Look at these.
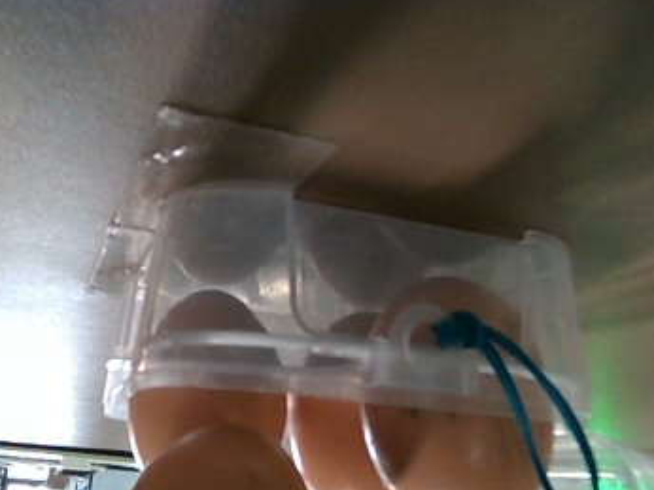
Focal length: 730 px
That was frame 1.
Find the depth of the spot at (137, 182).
Maybe 15 centimetres.
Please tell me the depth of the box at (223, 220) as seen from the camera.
Estimated at 14 centimetres.
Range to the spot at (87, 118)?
It's 12 centimetres away.
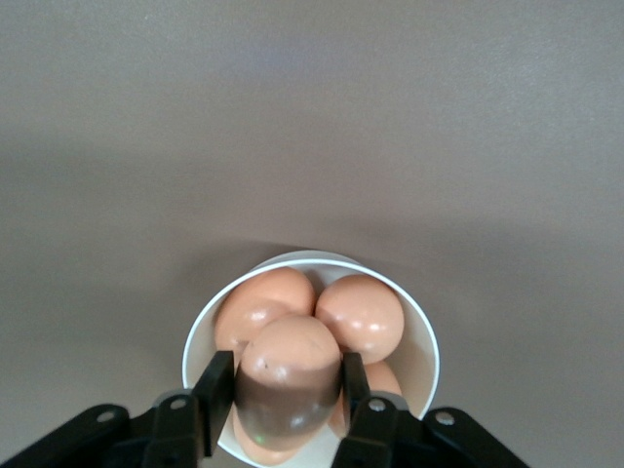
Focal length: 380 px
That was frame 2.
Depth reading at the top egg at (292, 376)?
It's about 14 centimetres away.
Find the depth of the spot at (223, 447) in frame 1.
I'd say 15 centimetres.
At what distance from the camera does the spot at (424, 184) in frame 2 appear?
Roughly 20 centimetres.
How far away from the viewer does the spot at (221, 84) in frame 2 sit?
Close to 18 centimetres.
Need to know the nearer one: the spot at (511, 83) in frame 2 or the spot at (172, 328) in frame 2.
The nearer one is the spot at (511, 83) in frame 2.
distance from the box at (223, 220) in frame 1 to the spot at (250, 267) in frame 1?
That's roughly 1 centimetre.
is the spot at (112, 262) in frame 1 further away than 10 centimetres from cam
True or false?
True.
